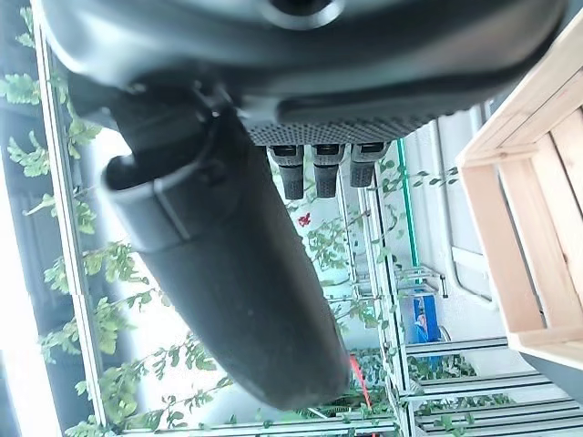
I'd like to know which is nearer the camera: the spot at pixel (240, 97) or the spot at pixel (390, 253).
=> Between the spot at pixel (240, 97) and the spot at pixel (390, 253), the one that comes first in depth is the spot at pixel (240, 97).
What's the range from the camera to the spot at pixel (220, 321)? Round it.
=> The spot at pixel (220, 321) appears at a camera distance of 3 inches.
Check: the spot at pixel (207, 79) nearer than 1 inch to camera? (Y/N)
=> N
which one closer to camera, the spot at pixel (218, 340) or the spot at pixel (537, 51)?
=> Checking the spot at pixel (218, 340) against the spot at pixel (537, 51), the one with less depth is the spot at pixel (537, 51).
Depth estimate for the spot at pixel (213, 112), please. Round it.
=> Measured from the camera, the spot at pixel (213, 112) is 2 inches away.
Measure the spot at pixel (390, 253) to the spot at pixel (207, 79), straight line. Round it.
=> A string stretched from the spot at pixel (390, 253) to the spot at pixel (207, 79) would measure 36 inches.
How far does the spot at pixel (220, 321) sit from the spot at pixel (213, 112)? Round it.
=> The actual distance between the spot at pixel (213, 112) and the spot at pixel (220, 321) is close to 2 inches.
